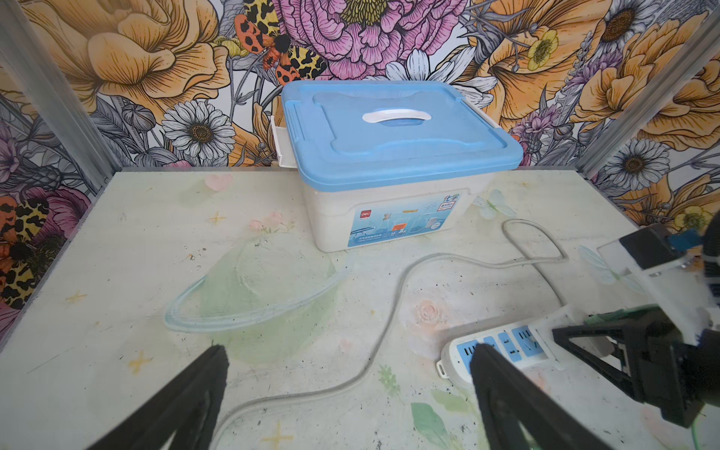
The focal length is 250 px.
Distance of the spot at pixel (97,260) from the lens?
37.5 centimeters

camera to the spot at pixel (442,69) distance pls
51.4 centimeters

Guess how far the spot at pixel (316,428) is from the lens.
28.0 centimeters

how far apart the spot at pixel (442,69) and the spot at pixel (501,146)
23.4 centimeters

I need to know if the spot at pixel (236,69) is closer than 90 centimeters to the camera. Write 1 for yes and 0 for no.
1

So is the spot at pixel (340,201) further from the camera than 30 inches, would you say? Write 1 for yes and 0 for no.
0

